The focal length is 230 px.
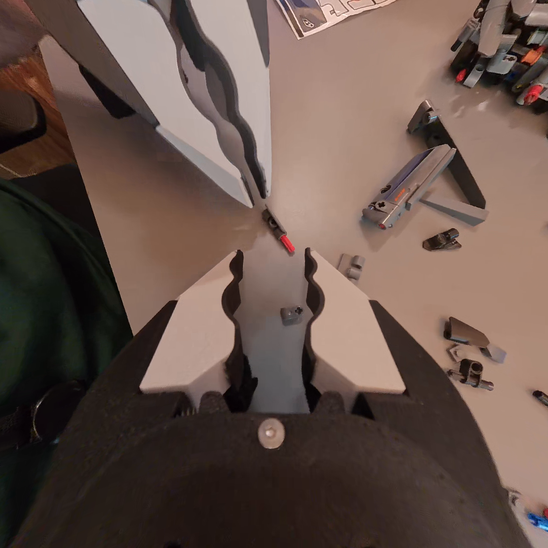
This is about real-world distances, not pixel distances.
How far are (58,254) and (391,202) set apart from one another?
9.59 inches

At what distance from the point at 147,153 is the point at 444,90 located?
253 mm

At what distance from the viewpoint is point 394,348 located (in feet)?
0.240

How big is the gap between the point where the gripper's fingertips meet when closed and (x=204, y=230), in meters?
0.061

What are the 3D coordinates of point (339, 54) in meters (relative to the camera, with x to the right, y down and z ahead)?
(0.058, -0.196, 0.205)

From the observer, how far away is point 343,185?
0.177 metres

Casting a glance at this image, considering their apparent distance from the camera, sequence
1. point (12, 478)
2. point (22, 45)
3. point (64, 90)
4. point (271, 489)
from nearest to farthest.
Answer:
point (271, 489)
point (12, 478)
point (22, 45)
point (64, 90)

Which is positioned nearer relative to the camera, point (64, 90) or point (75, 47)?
point (75, 47)

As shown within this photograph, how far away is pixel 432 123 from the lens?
168mm

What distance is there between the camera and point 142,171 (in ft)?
0.622

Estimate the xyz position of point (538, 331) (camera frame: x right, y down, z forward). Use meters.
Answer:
(0.168, 0.037, 0.147)

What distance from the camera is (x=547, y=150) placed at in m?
0.173

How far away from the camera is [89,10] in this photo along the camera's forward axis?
0.273ft

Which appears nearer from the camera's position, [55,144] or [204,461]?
[204,461]

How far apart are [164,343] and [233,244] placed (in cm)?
10.8

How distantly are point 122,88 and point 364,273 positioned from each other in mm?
162

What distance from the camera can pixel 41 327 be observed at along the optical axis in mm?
131

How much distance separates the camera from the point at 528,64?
0.555 ft

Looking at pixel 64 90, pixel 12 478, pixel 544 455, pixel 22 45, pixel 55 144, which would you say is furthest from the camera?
pixel 55 144

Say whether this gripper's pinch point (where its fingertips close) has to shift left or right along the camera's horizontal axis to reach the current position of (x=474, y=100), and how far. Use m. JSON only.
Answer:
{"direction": "right", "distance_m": 0.162}

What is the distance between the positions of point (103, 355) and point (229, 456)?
0.162 meters

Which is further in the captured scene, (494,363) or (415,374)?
(494,363)

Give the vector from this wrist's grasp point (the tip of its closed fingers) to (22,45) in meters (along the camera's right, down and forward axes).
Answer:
(-0.172, -0.141, 0.004)

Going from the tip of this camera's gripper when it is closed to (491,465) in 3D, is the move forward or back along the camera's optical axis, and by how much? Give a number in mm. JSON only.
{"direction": "back", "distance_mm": 104}

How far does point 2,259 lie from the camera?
130 millimetres

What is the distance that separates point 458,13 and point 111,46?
0.296 m

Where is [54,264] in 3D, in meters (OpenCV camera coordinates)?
(-0.142, -0.006, 0.149)
